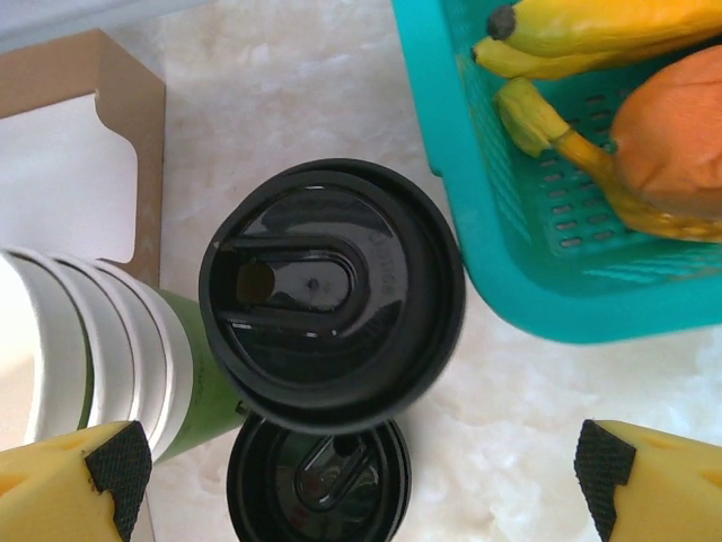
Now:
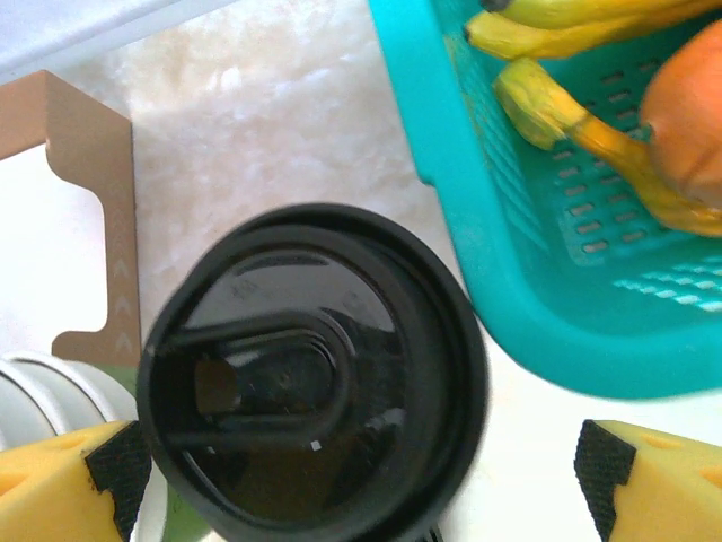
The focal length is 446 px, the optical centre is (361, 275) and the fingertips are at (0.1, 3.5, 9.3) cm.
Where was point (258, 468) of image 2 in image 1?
[281, 345]
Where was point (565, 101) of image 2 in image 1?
[552, 116]
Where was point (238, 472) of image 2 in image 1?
[265, 346]
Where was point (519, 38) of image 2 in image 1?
[517, 62]
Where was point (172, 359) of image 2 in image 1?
[229, 255]
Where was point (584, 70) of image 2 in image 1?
[570, 92]
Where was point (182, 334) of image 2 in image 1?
[240, 239]
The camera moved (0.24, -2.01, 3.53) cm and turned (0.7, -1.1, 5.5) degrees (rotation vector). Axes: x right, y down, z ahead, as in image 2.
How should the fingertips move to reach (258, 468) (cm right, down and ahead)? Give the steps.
Same point in image 1: (281, 345)
Lens distortion: small
With the camera's turn undone = (281, 345) rotated by (-0.7, 1.1, -5.5) degrees = (297, 357)
Disparity in y = 357 − 468 = -111 px
Pixels from centre = 357 − 275 = 82 px
Depth = (focal length × move down − pixels from centre × move ahead) ÷ disparity = (446 × (-2.01) − 82 × 3.53) ÷ (-111) = (-896.46 − 289.46) ÷ (-111) = -1185.92 ÷ (-111) = 10.7 cm
Right of the camera = (x − centre x) × depth ÷ focal length = (258 − 361) × 10.7 ÷ 446 = -2.5 cm
Down from the camera = (y − centre y) × depth ÷ focal length = (468 − 275) × 10.7 ÷ 446 = 4.6 cm
From the fingertips = (right, down, depth) − fingertips = (-2.5, 4.6, 10.7) − (0.1, 3.5, 9.3) = (-2.6, 1.1, 1.4) cm
Would closing now pinch that exact spot? maybe
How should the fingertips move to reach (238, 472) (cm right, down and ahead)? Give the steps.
Same point in image 1: (265, 346)
Lens distortion: small
With the camera's turn undone = (265, 346) rotated by (-0.7, 1.1, -5.5) degrees = (281, 360)
Disparity in y = 360 − 472 = -112 px
Pixels from centre = 360 − 275 = 85 px
Depth = (focal length × move down − pixels from centre × move ahead) ÷ disparity = (446 × (-2.01) − 85 × 3.53) ÷ (-112) = (-896.46 − 300.05) ÷ (-112) = -1196.51 ÷ (-112) = 10.7 cm
Right of the camera = (x − centre x) × depth ÷ focal length = (238 − 361) × 10.7 ÷ 446 = -3.0 cm
Down from the camera = (y − centre y) × depth ÷ focal length = (472 − 275) × 10.7 ÷ 446 = 4.7 cm
From the fingertips = (right, down, depth) − fingertips = (-3.0, 4.7, 10.7) − (0.1, 3.5, 9.3) = (-3.1, 1.2, 1.4) cm
Would closing now pinch that exact spot? maybe
